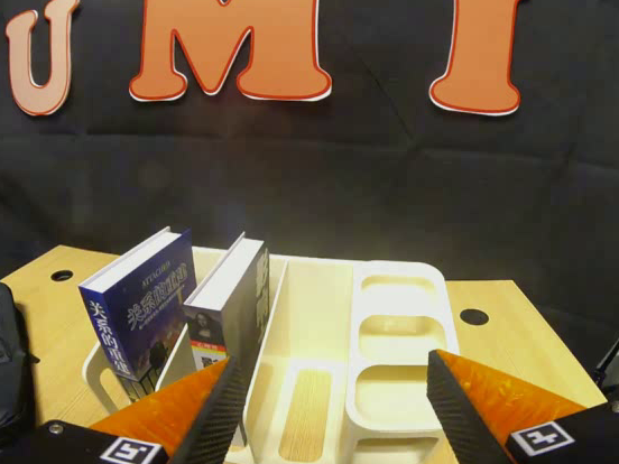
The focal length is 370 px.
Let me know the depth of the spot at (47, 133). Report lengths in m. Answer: About 0.648m.
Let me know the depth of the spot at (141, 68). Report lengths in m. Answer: About 0.544m.
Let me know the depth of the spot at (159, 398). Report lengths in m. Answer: About 0.113m.
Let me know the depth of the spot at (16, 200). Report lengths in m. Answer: About 0.760m.
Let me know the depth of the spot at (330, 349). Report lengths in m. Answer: About 0.485m.
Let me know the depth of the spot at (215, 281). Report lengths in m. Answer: About 0.284m.
